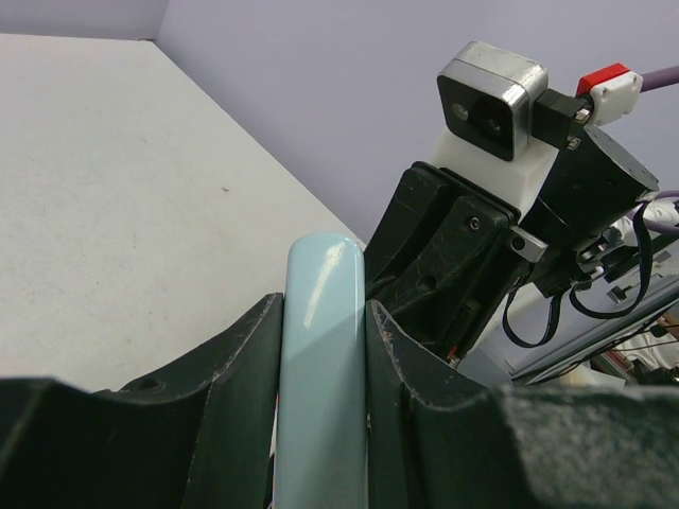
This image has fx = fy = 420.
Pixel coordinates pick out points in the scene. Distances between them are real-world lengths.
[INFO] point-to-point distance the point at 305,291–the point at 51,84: 26.8 inches
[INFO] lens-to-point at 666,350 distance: 48.9 inches
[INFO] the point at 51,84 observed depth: 24.0 inches
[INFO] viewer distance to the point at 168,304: 19.2 inches
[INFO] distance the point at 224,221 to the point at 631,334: 27.4 inches
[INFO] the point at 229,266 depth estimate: 23.0 inches
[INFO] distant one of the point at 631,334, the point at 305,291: the point at 631,334
